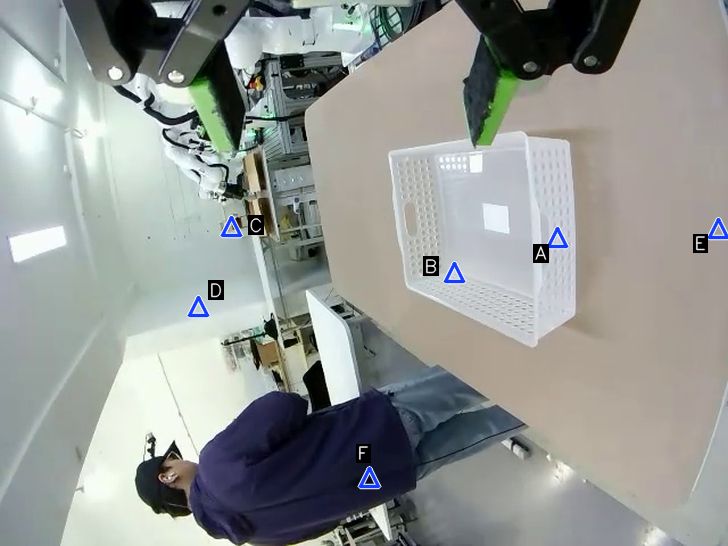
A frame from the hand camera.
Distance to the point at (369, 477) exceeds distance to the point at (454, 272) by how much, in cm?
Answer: 42.2
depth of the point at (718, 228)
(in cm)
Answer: 24.0
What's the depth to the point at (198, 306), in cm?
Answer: 426.6
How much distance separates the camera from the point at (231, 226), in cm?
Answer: 463.0
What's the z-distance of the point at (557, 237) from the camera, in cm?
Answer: 37.8
